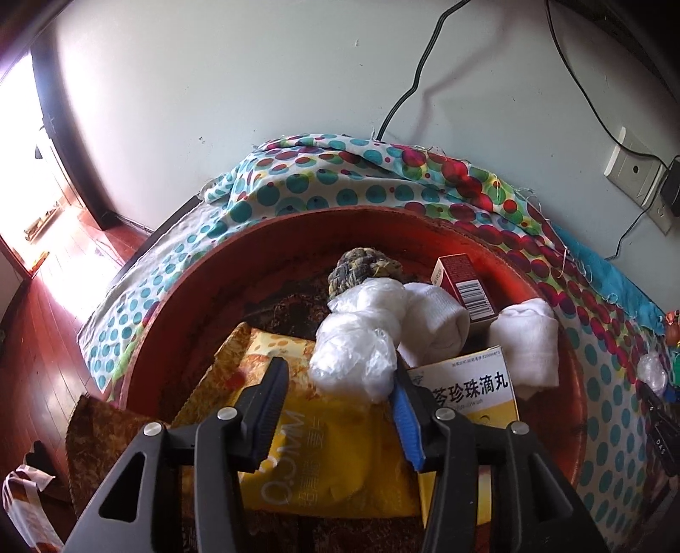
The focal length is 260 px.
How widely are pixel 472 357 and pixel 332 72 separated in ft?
1.249

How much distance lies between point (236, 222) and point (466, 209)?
0.887ft

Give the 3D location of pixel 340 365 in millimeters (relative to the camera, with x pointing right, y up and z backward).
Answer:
(2, -30, -105)

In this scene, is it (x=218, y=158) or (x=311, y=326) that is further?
(x=218, y=158)

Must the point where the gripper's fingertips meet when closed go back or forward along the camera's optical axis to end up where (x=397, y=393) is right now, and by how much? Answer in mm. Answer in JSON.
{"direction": "back", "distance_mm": 37}

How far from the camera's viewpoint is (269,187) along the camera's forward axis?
0.260 meters

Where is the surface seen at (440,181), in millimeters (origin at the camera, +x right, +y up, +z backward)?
(127, 137, -279)

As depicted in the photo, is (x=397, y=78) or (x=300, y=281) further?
(x=397, y=78)

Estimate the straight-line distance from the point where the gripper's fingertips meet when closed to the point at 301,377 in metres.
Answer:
0.019

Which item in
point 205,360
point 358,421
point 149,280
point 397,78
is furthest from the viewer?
point 149,280

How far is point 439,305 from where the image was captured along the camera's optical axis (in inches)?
5.29

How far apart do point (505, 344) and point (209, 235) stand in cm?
29.3

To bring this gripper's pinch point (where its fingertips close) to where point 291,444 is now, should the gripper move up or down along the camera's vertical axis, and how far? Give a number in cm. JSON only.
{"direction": "down", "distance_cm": 3.3}

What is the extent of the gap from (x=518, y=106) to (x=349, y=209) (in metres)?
0.261

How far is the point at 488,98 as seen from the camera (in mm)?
209

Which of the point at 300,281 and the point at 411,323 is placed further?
the point at 300,281

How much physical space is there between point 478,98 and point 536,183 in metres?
0.139

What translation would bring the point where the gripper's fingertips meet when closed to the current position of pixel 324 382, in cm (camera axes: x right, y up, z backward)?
(-0.5, -0.3, 2.3)

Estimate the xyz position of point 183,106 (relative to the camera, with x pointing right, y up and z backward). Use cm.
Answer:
(-34.2, 42.0, -40.0)

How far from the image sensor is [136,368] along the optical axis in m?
0.135

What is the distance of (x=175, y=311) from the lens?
0.172 meters

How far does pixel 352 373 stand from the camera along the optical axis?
103mm

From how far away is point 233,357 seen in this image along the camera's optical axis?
0.140 m

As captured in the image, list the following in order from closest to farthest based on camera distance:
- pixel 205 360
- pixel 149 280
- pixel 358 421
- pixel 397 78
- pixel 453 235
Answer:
pixel 358 421 → pixel 205 360 → pixel 453 235 → pixel 397 78 → pixel 149 280

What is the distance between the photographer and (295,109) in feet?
1.113

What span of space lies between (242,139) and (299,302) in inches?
16.23

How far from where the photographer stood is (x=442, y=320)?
0.422 feet
